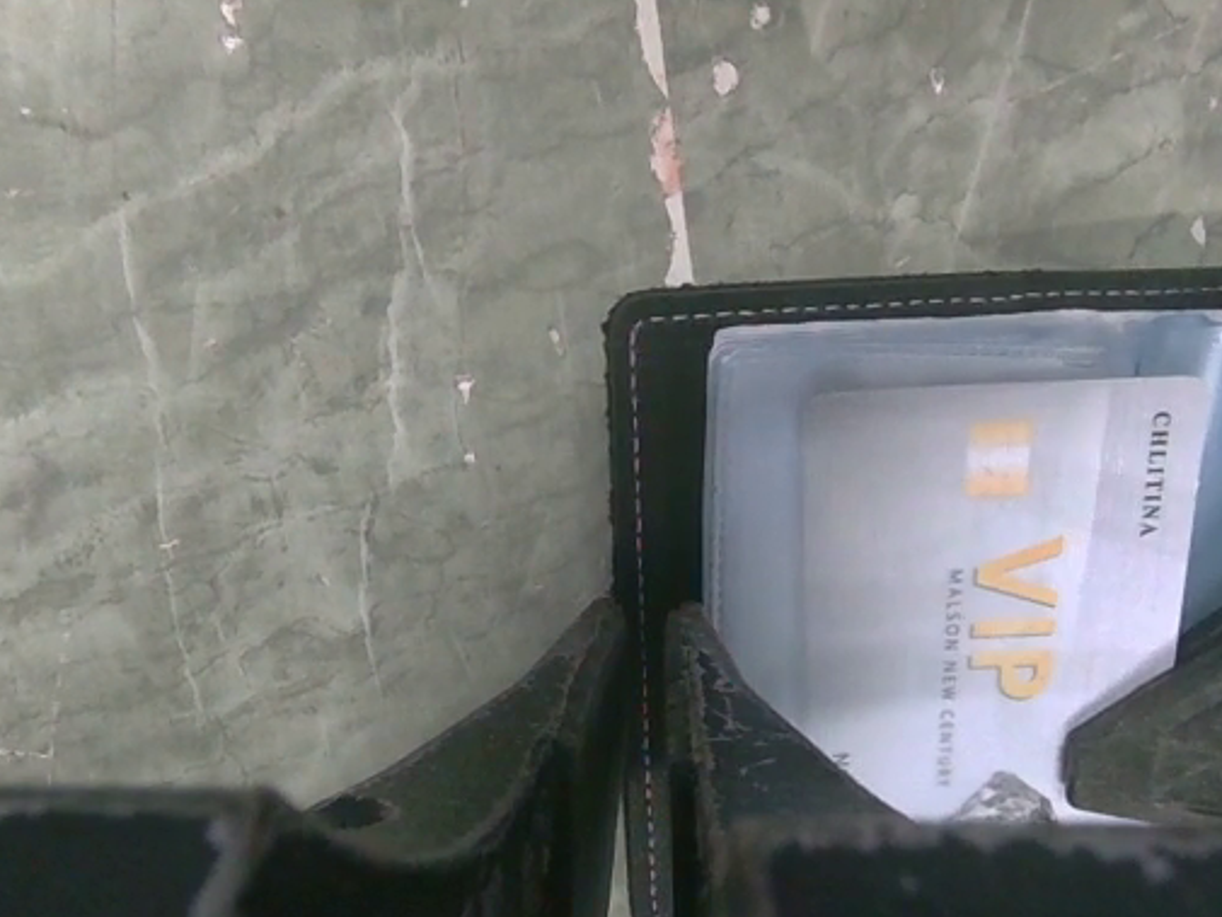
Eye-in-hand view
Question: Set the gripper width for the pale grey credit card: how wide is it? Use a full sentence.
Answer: From the image, the width of the pale grey credit card is estimated at 5.8 centimetres.

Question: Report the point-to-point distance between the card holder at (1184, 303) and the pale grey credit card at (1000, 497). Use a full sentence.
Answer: The distance from the card holder at (1184, 303) to the pale grey credit card at (1000, 497) is 4.2 centimetres.

